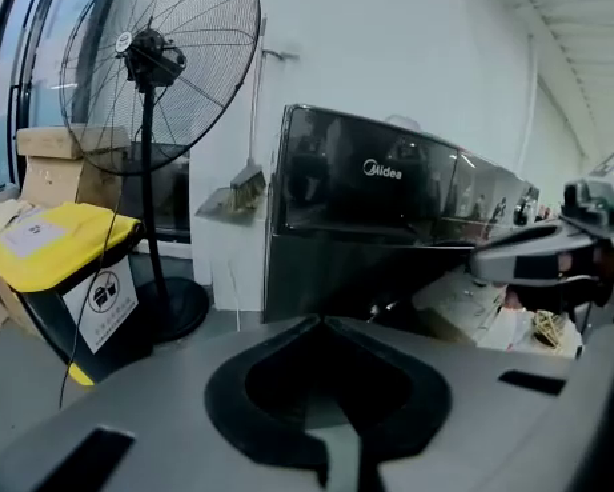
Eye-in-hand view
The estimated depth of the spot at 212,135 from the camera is 74.2 cm.
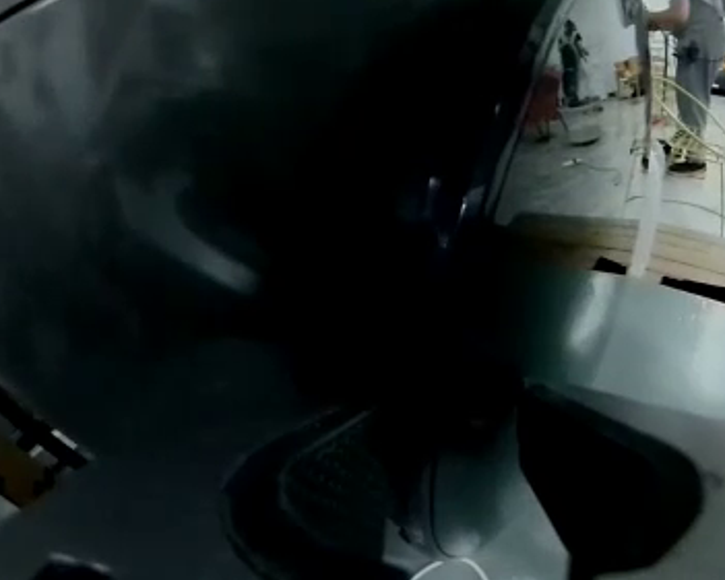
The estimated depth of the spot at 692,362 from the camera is 45.8 cm.
